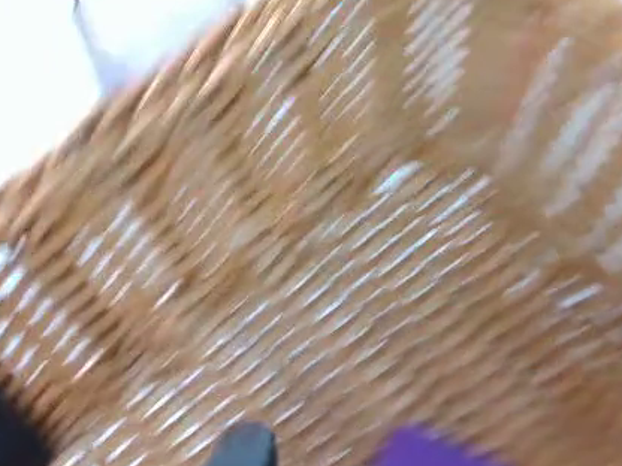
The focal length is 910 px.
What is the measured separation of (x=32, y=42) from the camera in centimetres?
45.6

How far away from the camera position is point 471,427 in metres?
0.370

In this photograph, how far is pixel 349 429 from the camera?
366 mm

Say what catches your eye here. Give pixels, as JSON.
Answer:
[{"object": "basket", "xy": [468, 203]}]

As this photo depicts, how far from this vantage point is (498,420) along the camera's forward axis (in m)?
0.372

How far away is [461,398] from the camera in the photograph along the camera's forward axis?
1.231 ft

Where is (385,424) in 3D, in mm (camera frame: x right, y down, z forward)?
(30, 78, 368)

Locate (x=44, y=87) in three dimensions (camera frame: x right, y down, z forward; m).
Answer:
(-0.129, -0.071, 0.446)

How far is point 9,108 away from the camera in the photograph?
44.1cm

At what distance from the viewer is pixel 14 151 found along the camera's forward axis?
1.416 feet

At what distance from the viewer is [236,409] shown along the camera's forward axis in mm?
366
